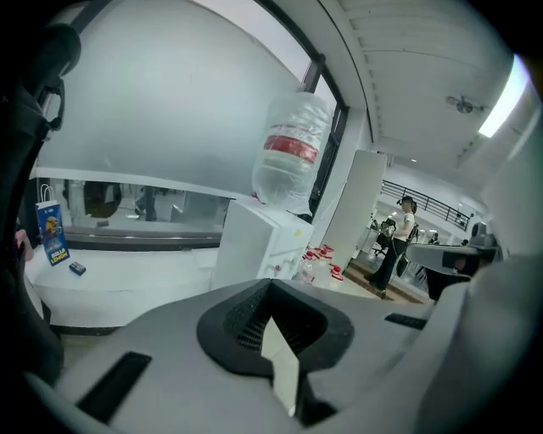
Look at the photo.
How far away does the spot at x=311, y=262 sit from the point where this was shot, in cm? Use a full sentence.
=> The camera sees the spot at x=311, y=262 at a depth of 111.3 cm.
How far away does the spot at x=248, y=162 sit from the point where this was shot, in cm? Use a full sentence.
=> The camera sees the spot at x=248, y=162 at a depth of 88.5 cm.
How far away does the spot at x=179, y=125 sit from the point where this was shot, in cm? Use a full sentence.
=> The camera sees the spot at x=179, y=125 at a depth of 50.1 cm.
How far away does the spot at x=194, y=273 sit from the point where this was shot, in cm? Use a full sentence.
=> The camera sees the spot at x=194, y=273 at a depth of 60.8 cm.
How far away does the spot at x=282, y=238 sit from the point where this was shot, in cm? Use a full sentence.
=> The camera sees the spot at x=282, y=238 at a depth of 40.2 cm.
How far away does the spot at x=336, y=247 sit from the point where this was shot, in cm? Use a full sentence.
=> The camera sees the spot at x=336, y=247 at a depth of 149.1 cm.
